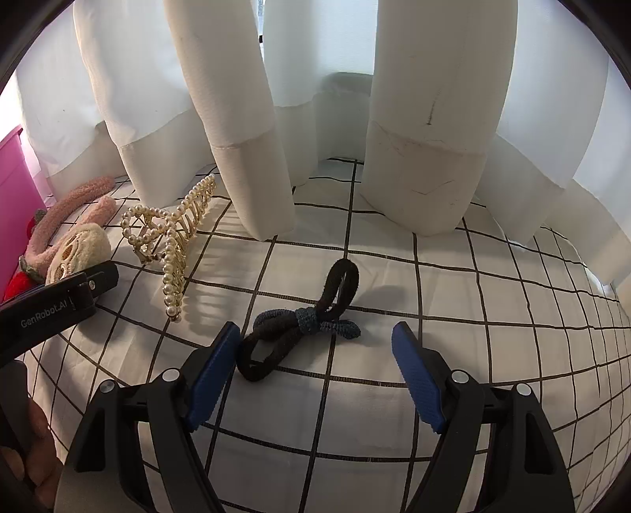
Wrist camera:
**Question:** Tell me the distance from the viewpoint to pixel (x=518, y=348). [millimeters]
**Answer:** 109 millimeters, roughly.

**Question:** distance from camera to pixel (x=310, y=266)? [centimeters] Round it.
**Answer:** Approximately 15 centimeters.

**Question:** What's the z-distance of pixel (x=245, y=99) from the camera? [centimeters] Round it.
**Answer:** I'd say 9 centimeters.

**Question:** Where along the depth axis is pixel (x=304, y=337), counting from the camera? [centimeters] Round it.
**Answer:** About 12 centimeters.

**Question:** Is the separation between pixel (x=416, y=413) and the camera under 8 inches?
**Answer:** Yes

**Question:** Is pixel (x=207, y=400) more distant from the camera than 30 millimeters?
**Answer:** Yes

